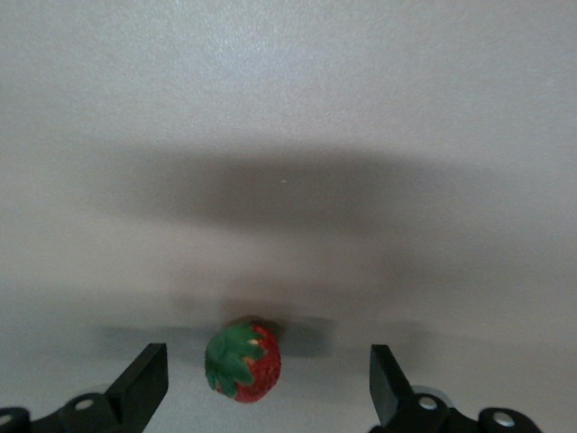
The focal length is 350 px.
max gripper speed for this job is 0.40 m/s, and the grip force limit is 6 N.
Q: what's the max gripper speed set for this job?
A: 0.40 m/s
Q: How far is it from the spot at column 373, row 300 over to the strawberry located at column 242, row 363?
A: ~6.3 cm
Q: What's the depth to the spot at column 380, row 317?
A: ~15.9 cm
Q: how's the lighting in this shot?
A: it's fairly dim and soft, with blurry shadows across the pale surface.
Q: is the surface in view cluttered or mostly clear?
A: it's mostly clear, with just one small item on it.
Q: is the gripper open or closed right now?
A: the gripper is open, with a wide gap between its two fingers.
